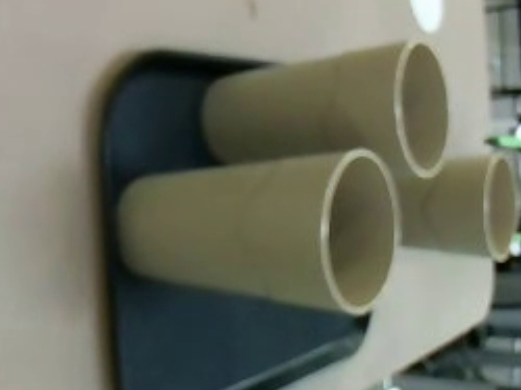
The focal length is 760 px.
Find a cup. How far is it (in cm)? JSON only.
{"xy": [299, 230], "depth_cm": 37.2}
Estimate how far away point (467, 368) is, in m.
2.793
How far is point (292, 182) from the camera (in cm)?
38.5
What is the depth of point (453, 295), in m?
0.929
